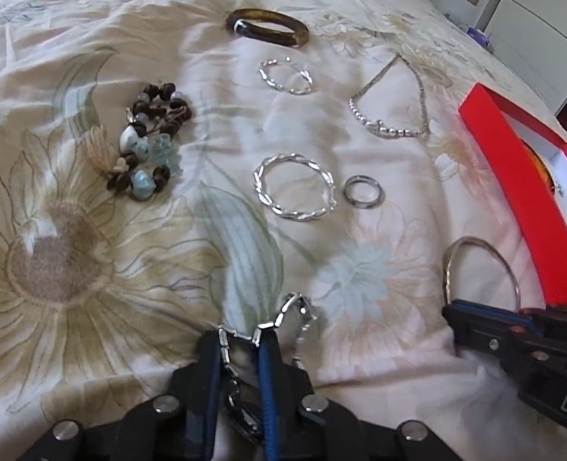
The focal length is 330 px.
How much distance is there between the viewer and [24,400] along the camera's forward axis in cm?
6.3

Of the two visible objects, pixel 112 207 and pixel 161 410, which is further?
pixel 112 207

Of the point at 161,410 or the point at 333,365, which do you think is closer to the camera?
the point at 161,410

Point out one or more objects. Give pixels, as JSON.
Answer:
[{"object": "dark brown bangle", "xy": [266, 26]}, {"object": "twisted silver bangle", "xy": [293, 187]}, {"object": "small ring", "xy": [362, 191]}, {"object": "silver necklace", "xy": [389, 125]}, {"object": "bead bracelet", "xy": [149, 146]}, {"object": "silver link bracelet", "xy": [298, 317]}]

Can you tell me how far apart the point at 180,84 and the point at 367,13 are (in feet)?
1.273

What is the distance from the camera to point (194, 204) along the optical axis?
13.3 cm

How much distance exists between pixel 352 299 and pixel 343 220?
0.133ft

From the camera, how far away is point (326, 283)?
131 mm

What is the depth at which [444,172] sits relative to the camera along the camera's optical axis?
0.667 ft

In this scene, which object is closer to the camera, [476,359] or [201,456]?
[201,456]

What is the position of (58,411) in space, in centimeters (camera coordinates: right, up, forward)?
(-6.5, -5.3, 6.9)

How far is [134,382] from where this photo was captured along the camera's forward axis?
8.5 cm

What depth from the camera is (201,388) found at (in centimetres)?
8.0

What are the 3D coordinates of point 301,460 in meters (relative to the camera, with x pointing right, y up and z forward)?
(0.006, -0.052, 0.062)

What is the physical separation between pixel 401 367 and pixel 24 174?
0.171 metres

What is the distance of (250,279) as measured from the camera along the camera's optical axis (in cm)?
12.0

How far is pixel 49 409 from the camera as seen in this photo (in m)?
0.067

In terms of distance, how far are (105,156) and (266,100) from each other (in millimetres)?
105
